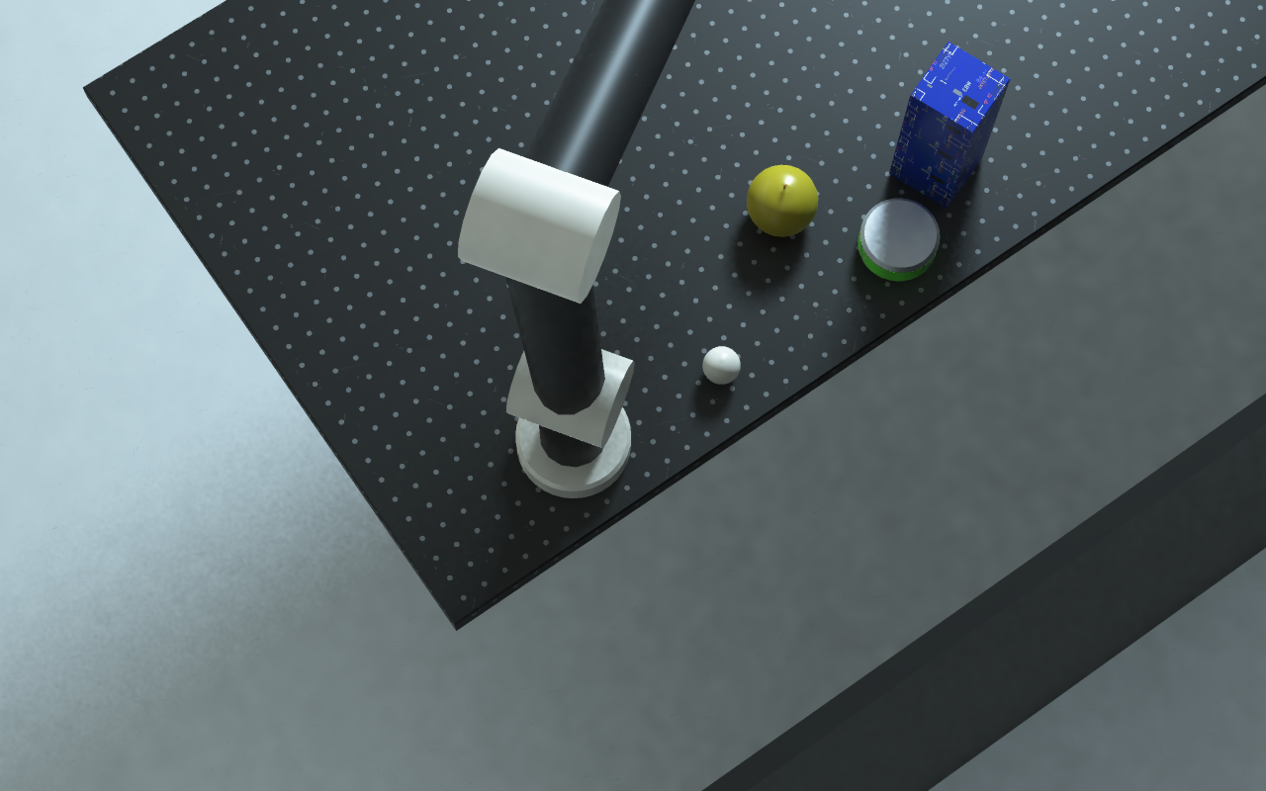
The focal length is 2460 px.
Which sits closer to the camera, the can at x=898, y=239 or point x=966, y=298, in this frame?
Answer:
The can at x=898, y=239.
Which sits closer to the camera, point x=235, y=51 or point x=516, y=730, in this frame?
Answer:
Point x=235, y=51.
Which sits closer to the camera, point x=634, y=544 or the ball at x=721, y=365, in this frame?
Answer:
The ball at x=721, y=365.
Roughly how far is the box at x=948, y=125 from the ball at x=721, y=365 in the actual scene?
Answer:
About 0.34 metres.
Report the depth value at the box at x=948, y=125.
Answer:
About 2.49 metres.
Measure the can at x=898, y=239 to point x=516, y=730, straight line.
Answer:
About 1.12 metres.
